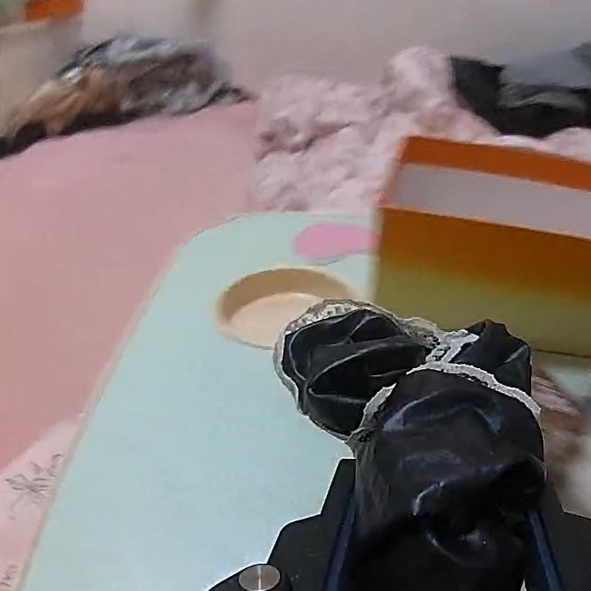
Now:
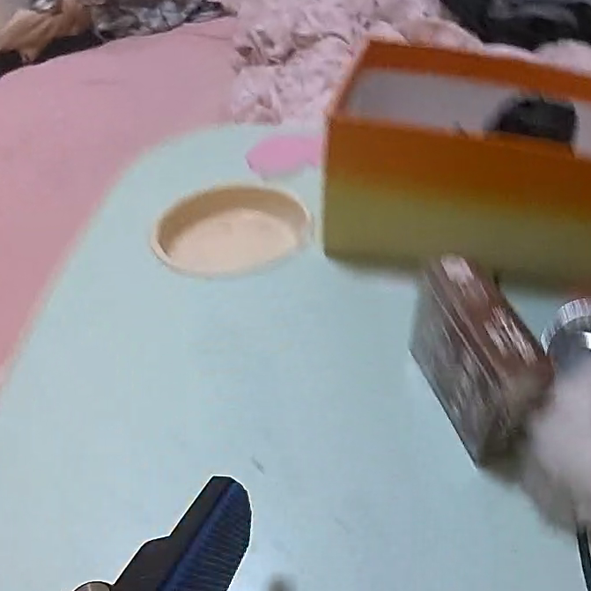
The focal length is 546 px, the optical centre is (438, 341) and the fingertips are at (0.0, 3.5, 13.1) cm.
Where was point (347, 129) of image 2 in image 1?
[397, 219]
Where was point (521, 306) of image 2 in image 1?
[554, 372]
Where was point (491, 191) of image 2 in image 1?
[524, 273]
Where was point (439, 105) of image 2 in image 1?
[473, 196]
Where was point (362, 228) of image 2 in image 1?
[412, 307]
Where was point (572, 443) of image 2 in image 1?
out of view
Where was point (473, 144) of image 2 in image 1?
[505, 232]
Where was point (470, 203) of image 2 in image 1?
[504, 284]
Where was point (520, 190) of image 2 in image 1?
[549, 272]
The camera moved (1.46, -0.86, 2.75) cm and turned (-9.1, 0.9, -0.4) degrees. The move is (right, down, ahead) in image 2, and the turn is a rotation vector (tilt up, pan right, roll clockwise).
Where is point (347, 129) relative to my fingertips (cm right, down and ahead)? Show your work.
In image 1: (397, 219)
Lens distortion: too large to triangulate
Depth ≈ 18.6 cm
Right of the camera ≈ -3.3 cm
Down from the camera ≈ -7.7 cm
From the fingertips = (right, down, depth) - fingertips = (-3.3, -7.7, 18.6) - (0.0, 3.5, 13.1) = (-3.3, -11.2, 5.5) cm
Between the fingers? no
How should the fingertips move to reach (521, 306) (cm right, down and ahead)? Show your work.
In image 1: (554, 372)
Lens distortion: too large to triangulate
Depth ≈ 22.4 cm
Right of the camera = (x - centre x) × depth / focal length = (521 - 438) × 22.4 / 546 = 3.4 cm
Down from the camera = (y - centre y) × depth / focal length = (306 - 341) × 22.4 / 546 = -1.4 cm
From the fingertips = (right, down, depth) - fingertips = (3.4, -1.4, 22.4) - (0.0, 3.5, 13.1) = (3.4, -4.9, 9.3) cm
Between the fingers? no
